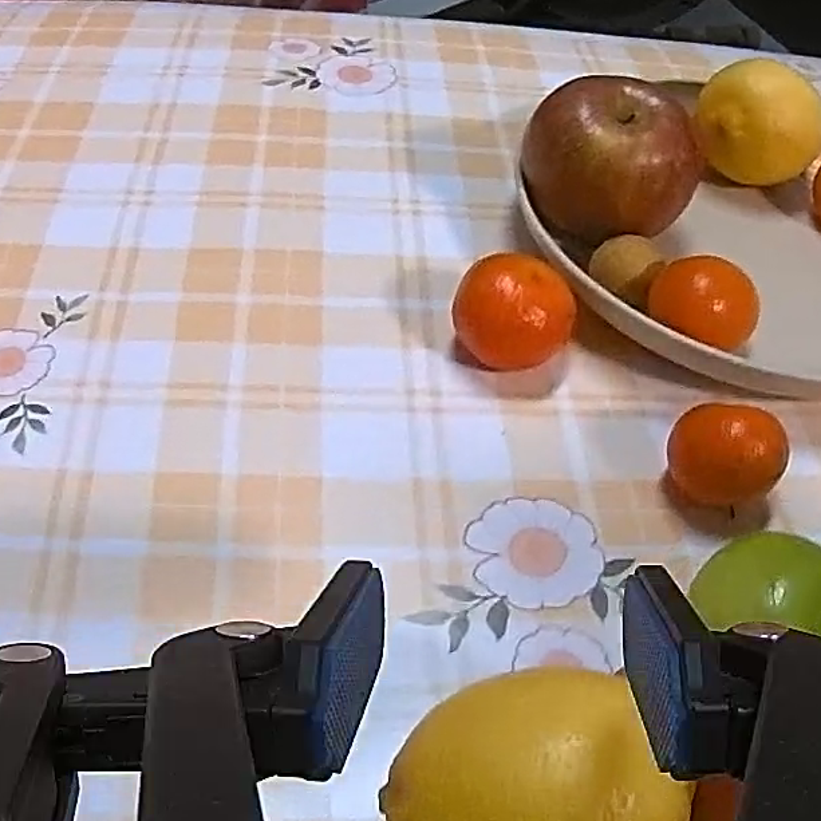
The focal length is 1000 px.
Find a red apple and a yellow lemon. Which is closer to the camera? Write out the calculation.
Red apple: at (608, 156), depth ~ 34.1 cm
Yellow lemon: at (539, 769), depth ~ 18.2 cm
Compare the depths: 18.2 < 34.1
Closer: yellow lemon
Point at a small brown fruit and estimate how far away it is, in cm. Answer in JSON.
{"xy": [628, 267], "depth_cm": 34.2}
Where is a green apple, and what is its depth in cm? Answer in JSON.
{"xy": [777, 593], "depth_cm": 23.1}
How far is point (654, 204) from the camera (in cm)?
34.9
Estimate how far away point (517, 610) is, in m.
0.265
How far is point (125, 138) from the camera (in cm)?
39.7
